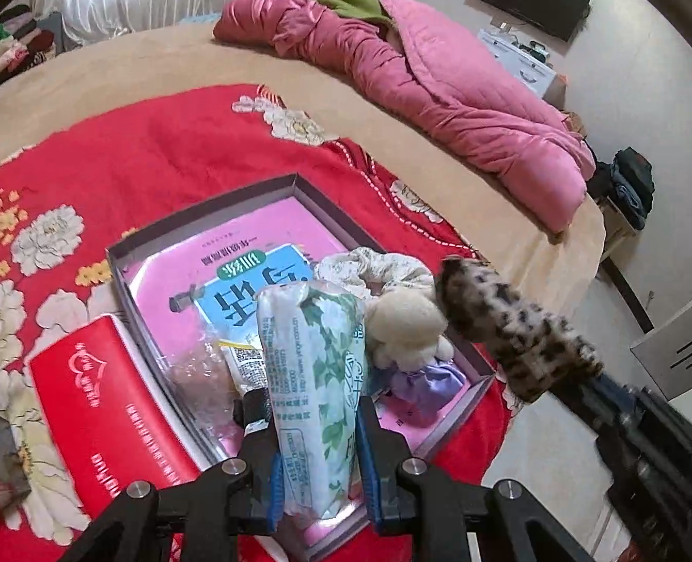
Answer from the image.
**Depth of the pink quilt at [458, 93] from the viewer? [inches] No need to be exact. Just the number.**
23

**Distance of the red flowered blanket at [123, 160] from camera < 22 in? True or false?**
true

**Can you tell if the shallow grey box at [205, 222] is more than 25 in away from the camera? True or false?**
false

**how far away is the cream plush at [407, 325] from the camera in this shot
[inches] No need to be exact. Just the number.**
8

**Work out how far pixel [453, 483] is from the shallow grey box at [205, 222]. [inches] No need to be exact. Just the number.**
12

**Distance, the red flat box at [107, 402] to the green-and-white tissue pack at [314, 366]? [inches] No need to be exact. Just the number.**
5

